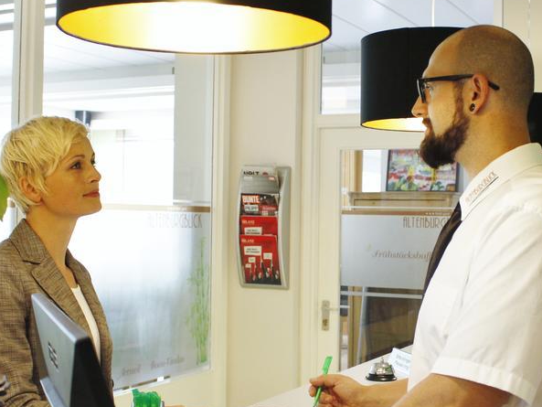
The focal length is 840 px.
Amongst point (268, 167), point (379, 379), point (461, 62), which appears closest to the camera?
point (461, 62)

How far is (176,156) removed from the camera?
199 inches

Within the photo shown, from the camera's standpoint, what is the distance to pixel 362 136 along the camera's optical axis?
5.25 meters

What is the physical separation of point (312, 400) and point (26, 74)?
2140 millimetres

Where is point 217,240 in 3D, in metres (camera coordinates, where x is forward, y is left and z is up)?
(5.43, 0.34, -0.24)

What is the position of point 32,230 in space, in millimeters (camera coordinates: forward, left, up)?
(2350, 650, -73)

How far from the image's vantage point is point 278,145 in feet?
17.8

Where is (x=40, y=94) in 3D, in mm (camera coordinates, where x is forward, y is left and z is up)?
(3940, 1048, 496)

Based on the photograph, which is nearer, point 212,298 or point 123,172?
point 123,172

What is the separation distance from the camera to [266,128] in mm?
5449

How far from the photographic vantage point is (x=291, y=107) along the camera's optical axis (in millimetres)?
5367

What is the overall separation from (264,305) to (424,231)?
45.4 inches

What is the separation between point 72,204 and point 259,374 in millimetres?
3271

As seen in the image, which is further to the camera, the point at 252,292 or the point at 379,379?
the point at 252,292

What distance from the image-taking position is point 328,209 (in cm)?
536

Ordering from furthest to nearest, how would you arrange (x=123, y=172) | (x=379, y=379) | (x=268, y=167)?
(x=268, y=167) > (x=123, y=172) > (x=379, y=379)

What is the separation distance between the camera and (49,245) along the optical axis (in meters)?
2.41

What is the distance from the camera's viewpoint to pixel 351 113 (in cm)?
528

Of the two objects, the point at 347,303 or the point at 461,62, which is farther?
the point at 347,303

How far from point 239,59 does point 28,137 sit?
3.20 m

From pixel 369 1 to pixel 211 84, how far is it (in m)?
1.13

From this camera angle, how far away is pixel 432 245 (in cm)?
501

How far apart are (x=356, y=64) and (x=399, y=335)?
1731 mm
